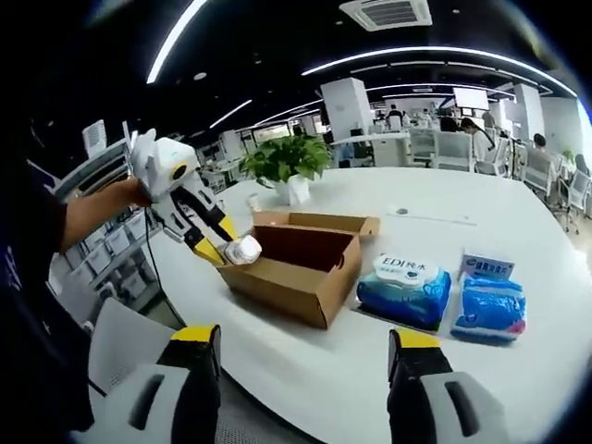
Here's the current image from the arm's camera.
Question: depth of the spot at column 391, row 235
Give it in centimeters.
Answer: 47.1

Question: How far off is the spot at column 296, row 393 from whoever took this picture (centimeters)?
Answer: 20.9

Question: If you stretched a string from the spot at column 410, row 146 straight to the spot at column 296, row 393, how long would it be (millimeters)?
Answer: 3345

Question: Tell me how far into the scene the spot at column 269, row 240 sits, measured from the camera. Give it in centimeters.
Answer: 49.7

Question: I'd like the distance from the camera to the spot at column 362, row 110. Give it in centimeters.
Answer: 447.1

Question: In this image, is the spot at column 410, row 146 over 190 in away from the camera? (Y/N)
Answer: N.

